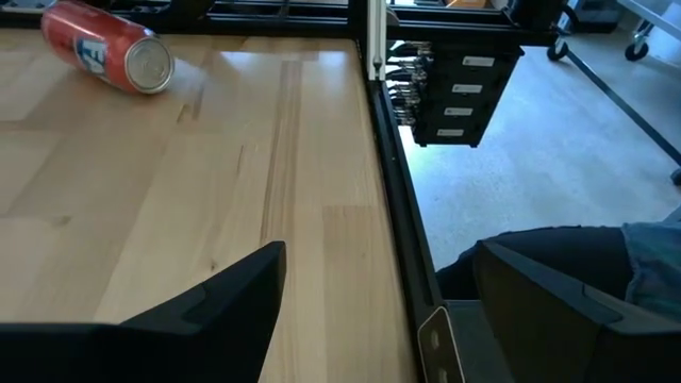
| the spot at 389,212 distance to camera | 0.276 meters |
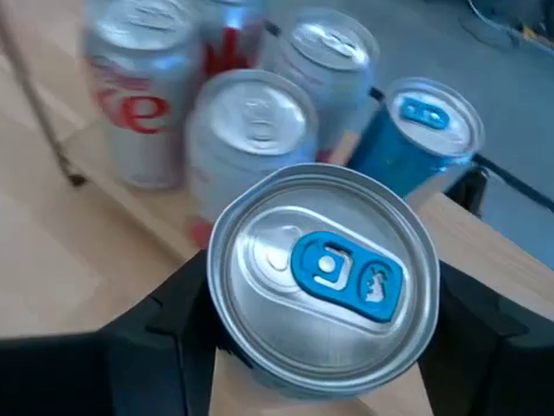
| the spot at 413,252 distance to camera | 0.090 meters |
